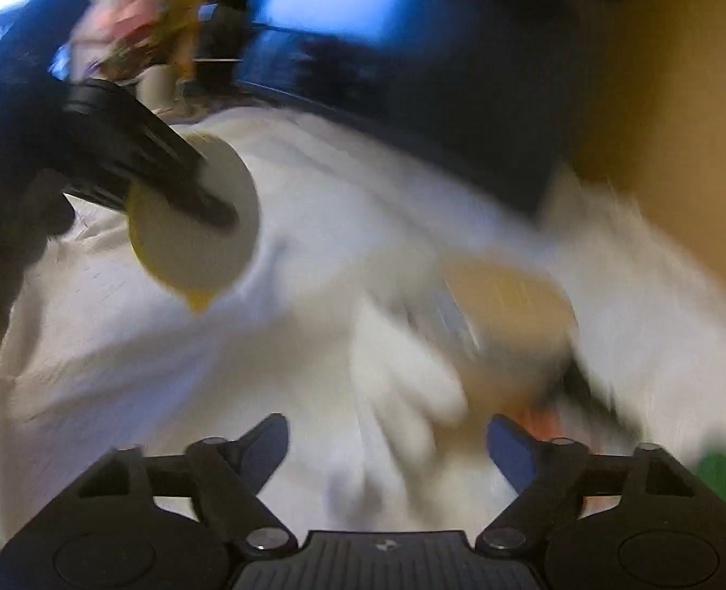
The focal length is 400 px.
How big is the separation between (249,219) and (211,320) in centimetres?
8.5

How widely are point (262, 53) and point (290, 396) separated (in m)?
0.67

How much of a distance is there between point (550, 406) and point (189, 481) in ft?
0.66

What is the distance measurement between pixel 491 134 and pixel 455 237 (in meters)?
0.10

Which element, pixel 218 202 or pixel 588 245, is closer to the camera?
pixel 218 202

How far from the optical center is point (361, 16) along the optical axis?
423 mm

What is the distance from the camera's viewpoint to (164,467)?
0.07 meters

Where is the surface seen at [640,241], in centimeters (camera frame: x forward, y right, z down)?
(30.9, 26.0, -5.6)

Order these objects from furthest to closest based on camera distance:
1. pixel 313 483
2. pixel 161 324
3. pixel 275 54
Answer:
pixel 275 54, pixel 161 324, pixel 313 483

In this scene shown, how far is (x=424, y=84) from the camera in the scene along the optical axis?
38.1cm

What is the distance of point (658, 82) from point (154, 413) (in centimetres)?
52.0

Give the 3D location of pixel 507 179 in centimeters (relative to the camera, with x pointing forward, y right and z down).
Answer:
(33.5, 12.9, -10.7)

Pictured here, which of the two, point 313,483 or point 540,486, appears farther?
point 313,483

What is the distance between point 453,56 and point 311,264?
0.25 metres

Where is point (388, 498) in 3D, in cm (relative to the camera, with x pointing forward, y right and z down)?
(19.0, 1.3, 10.6)

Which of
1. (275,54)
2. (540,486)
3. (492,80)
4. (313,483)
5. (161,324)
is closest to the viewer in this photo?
(540,486)

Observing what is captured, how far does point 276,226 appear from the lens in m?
0.34

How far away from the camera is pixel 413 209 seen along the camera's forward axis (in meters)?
0.37

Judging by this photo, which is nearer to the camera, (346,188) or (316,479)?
(316,479)

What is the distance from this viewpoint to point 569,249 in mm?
338

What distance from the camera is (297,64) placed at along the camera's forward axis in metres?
0.55

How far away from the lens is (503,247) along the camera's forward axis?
1.210 feet

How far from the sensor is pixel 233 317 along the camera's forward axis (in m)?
0.28
